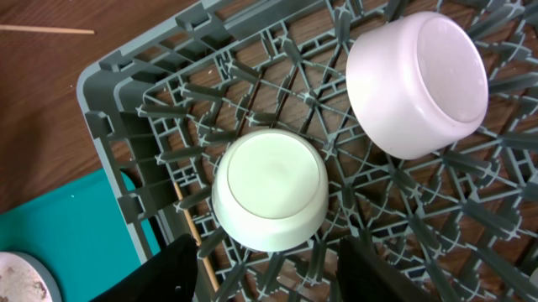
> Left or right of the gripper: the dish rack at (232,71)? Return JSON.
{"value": "left"}
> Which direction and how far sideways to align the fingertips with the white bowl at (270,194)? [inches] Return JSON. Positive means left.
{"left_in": -0.1}
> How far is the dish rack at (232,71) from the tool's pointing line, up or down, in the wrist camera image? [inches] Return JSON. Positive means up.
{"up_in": 1.3}
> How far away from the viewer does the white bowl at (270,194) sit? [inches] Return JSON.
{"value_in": 9.1}
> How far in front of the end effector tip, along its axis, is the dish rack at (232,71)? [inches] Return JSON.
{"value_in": 7.2}
